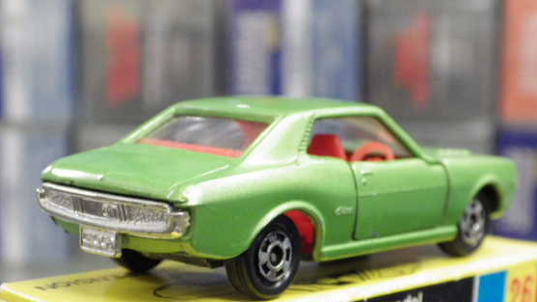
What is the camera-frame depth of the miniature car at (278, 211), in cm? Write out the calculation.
Edge pixels: (37, 196), (513, 196)
Physical size across the line of sight ≈ 6.1 cm
Apparent size = 513 - 37 = 476 px
Focal length ≈ 1270 px
Distance from the camera = focal length × physical size / apparent size = 1270 × 6.1 / 476 = 16.3 cm
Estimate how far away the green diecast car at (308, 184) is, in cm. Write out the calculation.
Edge pixels: (37, 196), (513, 196)
Physical size across the line of sight ≈ 6.1 cm
Apparent size = 513 - 37 = 476 px
Distance from the camera = focal length × physical size / apparent size = 1270 × 6.1 / 476 = 16.3 cm
